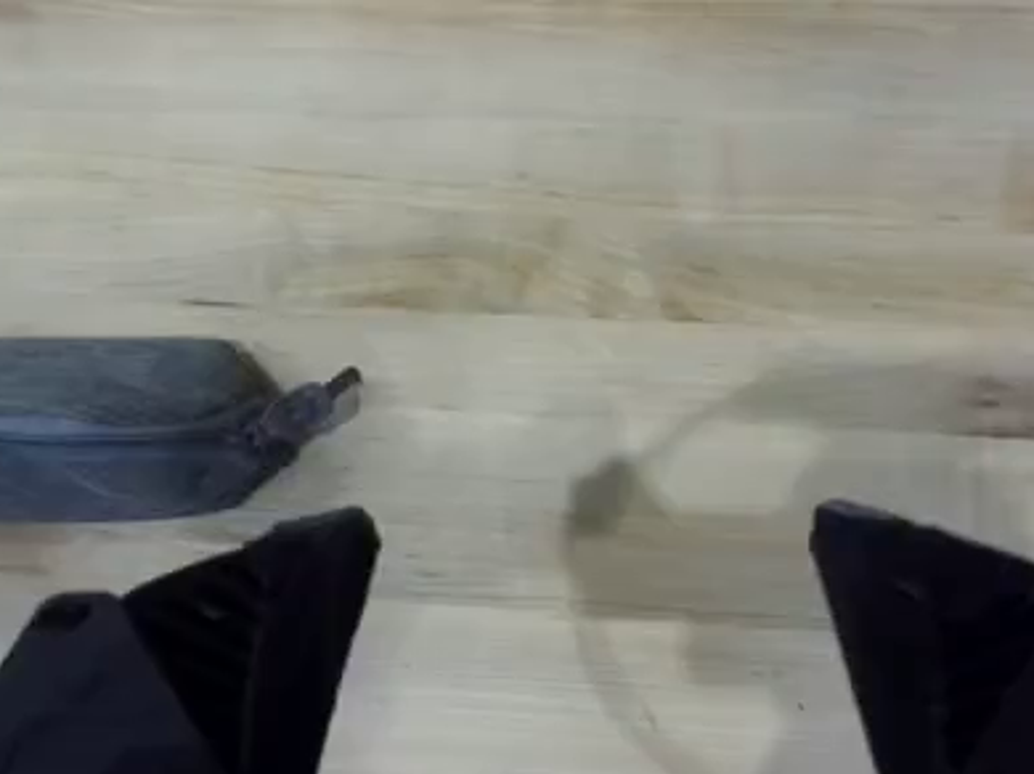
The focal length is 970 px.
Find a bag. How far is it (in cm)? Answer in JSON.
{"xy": [6, 428], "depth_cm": 36.8}
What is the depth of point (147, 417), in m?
0.384
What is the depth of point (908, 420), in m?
0.429
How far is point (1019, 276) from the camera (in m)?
0.425
